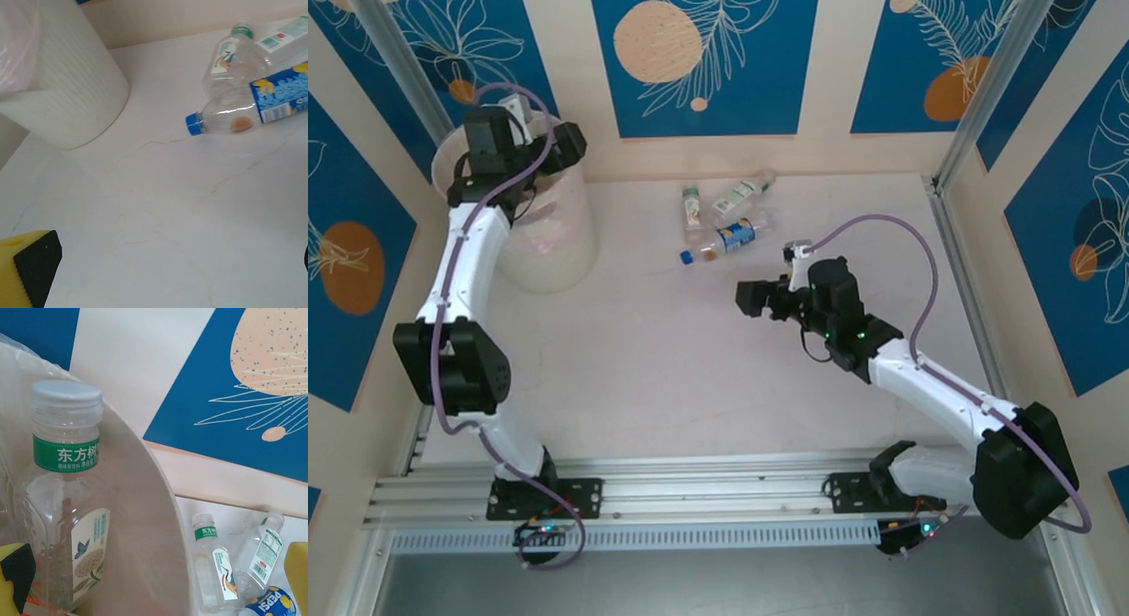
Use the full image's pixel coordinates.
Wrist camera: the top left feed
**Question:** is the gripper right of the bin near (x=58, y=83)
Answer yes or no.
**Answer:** yes

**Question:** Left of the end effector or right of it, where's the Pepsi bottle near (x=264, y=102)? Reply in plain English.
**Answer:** Right, judging by the image.

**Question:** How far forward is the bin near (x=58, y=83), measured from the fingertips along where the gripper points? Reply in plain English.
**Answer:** Roughly 33.7 centimeters ahead of the tips.

